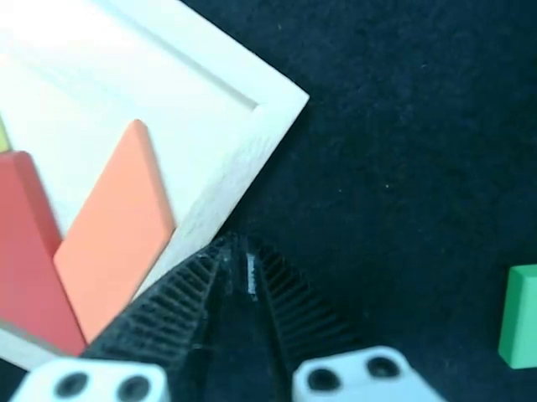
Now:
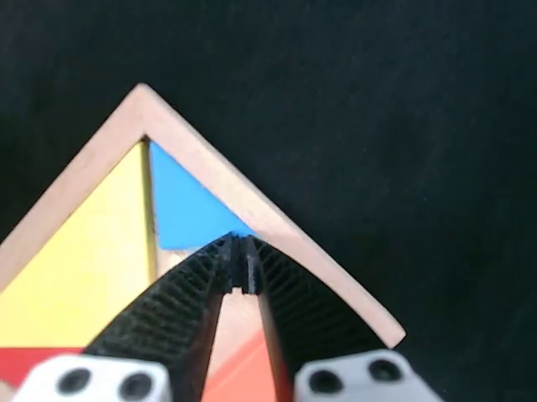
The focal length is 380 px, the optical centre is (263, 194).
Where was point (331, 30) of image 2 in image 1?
out of view
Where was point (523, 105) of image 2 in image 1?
out of view
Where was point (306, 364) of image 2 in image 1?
on the gripper
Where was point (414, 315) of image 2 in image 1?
[326, 86]
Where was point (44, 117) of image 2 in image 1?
out of view
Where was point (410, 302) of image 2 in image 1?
[318, 68]
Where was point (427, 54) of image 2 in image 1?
out of view
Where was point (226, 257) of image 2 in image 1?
on the gripper
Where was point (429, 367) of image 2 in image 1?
[361, 158]
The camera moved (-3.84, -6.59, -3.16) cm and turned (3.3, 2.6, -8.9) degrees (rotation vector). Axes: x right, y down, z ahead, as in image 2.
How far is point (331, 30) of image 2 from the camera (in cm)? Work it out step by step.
Match in image 1: out of view, so can't triangulate
Estimated depth ~ 11.8 cm
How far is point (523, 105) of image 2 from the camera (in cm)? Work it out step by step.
Match in image 1: out of view, so can't triangulate
Estimated depth ~ 12.5 cm
